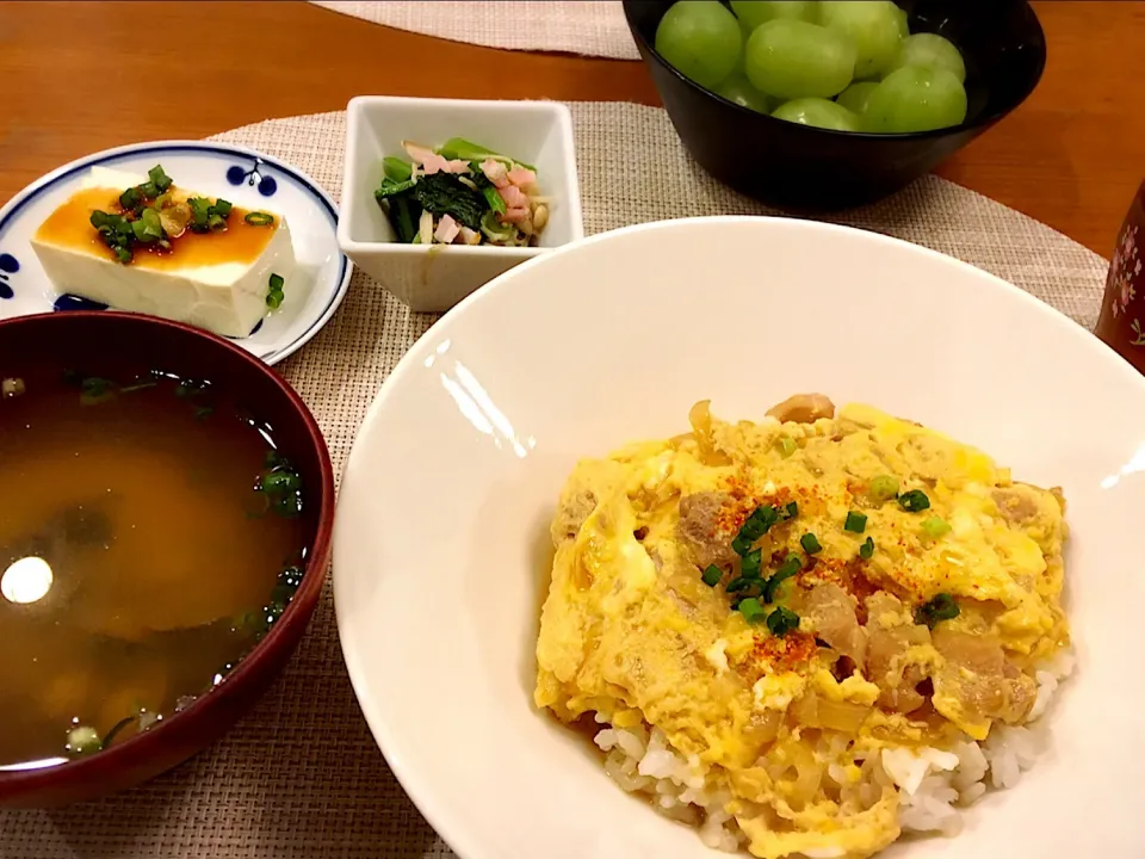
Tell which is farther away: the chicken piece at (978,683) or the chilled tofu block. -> Comparing the chicken piece at (978,683) with the chilled tofu block, the object at greater depth is the chilled tofu block.
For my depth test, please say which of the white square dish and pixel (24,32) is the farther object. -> Of the pair the white square dish and pixel (24,32), the one farther out is pixel (24,32).
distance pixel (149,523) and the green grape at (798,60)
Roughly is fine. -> Measured in 3D, the distance from pixel (149,523) to the green grape at (798,60) is 10 inches.
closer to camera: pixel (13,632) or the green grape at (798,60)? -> Comparing pixel (13,632) and the green grape at (798,60), the smaller distance from the camera belongs to pixel (13,632).
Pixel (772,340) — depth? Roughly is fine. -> In this image, the depth of pixel (772,340) is roughly 15 inches.
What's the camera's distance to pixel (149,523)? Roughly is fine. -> The camera sees pixel (149,523) at a depth of 13 inches.
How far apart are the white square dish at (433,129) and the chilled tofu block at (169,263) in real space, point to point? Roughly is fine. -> The segment joining the white square dish at (433,129) and the chilled tofu block at (169,263) has a length of 4 inches.
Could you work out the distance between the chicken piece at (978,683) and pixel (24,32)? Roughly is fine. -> Measured in 3D, the distance from the chicken piece at (978,683) to pixel (24,32) is 17 inches.
